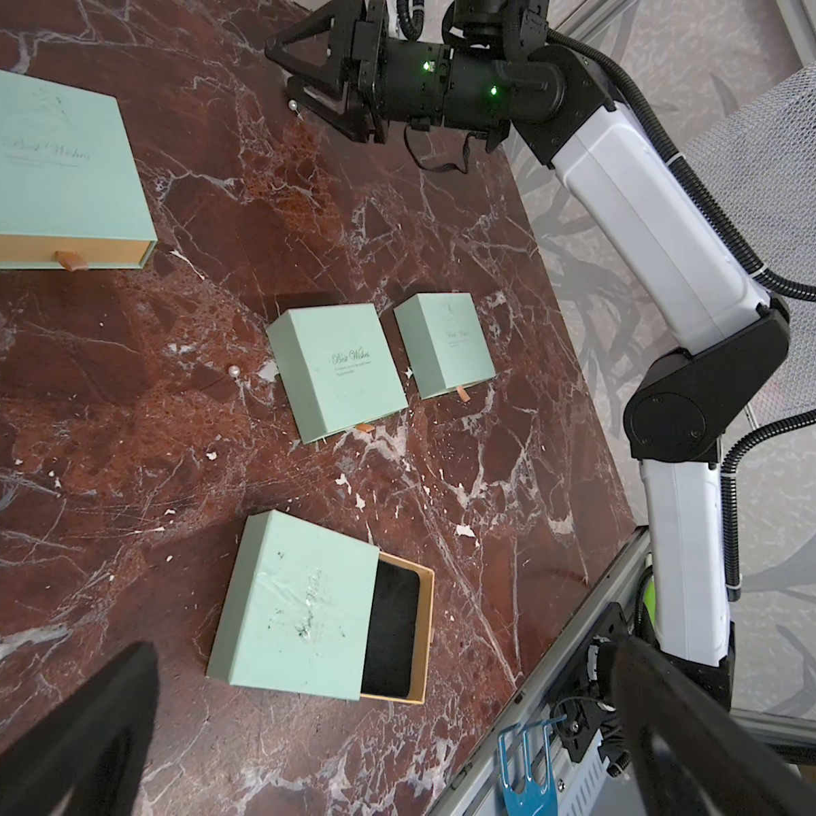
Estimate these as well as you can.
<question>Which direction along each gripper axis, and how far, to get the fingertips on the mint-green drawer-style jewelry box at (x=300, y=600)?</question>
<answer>0.052 metres left, then 0.140 metres down, then 0.140 metres forward</answer>
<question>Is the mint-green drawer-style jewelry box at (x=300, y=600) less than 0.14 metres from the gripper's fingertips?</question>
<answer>no</answer>
